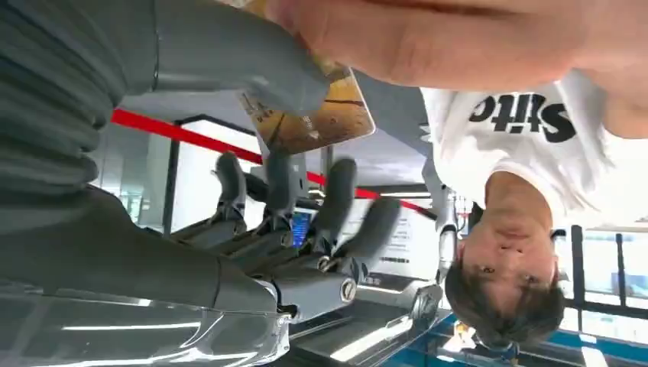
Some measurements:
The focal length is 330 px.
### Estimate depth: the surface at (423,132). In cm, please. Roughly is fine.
The surface at (423,132) sits 369 centimeters from the camera.

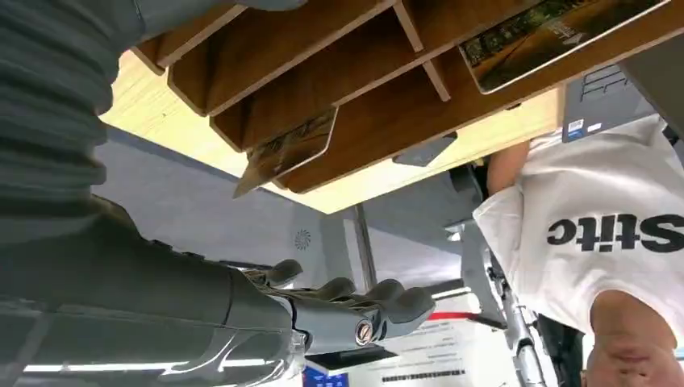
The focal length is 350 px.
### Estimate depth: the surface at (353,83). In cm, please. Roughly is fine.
The surface at (353,83) sits 15 centimeters from the camera.

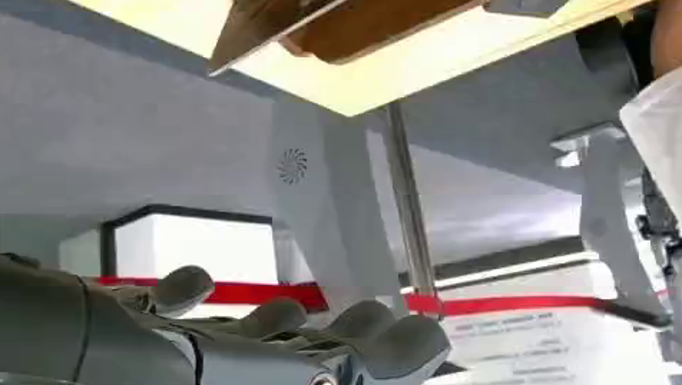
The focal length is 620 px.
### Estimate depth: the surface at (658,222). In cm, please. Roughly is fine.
The surface at (658,222) sits 181 centimeters from the camera.

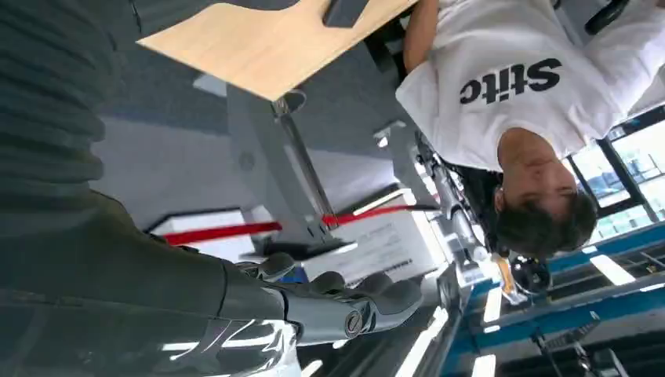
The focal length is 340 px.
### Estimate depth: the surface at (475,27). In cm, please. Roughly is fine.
The surface at (475,27) sits 87 centimeters from the camera.

